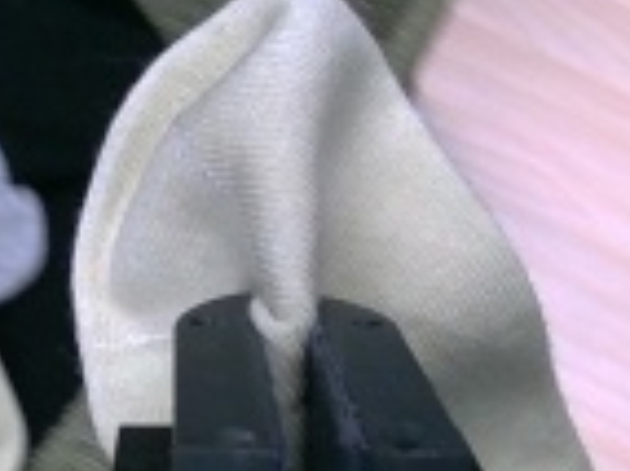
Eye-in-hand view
Question: Can you tell how far point [248, 464] is from the camera?
Answer: Its depth is about 7.8 cm.

Question: Can you tell how far point [33, 46] is from the camera?
Answer: Its depth is about 35.2 cm.

Question: Can you tell how far point [292, 363] is from the camera?
Answer: Its depth is about 11.1 cm.

Question: Can you tell how far point [112, 19] is from the camera?
Answer: Its depth is about 36.1 cm.

Question: Can you tell how far point [50, 37] is from the camera?
Answer: Its depth is about 35.5 cm.

Question: Can you tell how far point [482, 191] is from the camera?
Answer: Its depth is about 36.7 cm.

Question: Point [112, 19] from point [50, 37], distance?
Answer: 2.4 cm or so.

